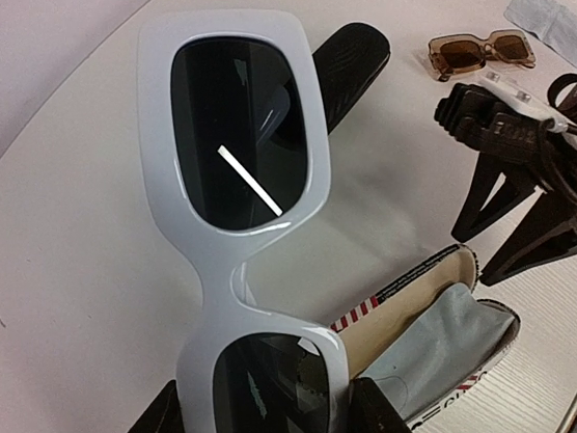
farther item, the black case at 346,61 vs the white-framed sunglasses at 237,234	black case
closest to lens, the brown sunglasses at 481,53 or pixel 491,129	pixel 491,129
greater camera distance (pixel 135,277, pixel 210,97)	pixel 135,277
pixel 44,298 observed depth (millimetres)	302
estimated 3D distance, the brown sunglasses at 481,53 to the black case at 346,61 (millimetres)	159
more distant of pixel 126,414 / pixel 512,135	pixel 126,414
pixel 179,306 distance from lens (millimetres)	289
